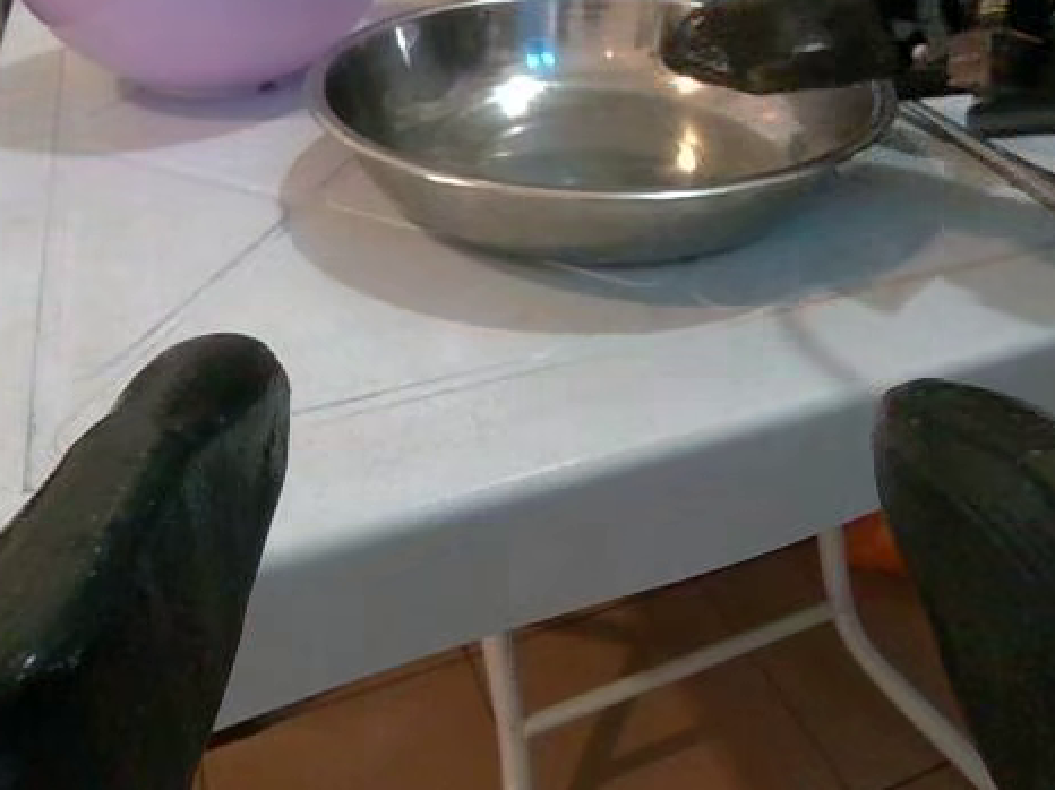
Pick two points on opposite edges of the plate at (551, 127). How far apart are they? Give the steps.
Physical span ≈ 13.4 cm
Endpoints: (324, 127), (888, 127)
Span in the image = 888 - 324 = 564 px
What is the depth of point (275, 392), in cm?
9.5
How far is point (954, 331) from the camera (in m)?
0.195
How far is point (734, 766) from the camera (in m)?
0.861
